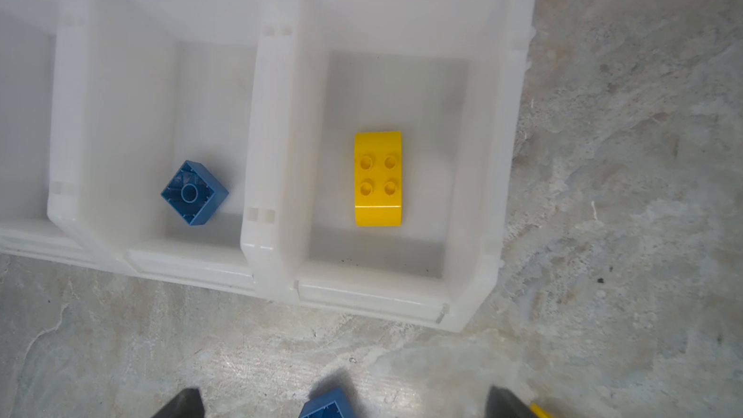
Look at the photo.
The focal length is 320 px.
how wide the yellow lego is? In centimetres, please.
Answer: approximately 3.2cm
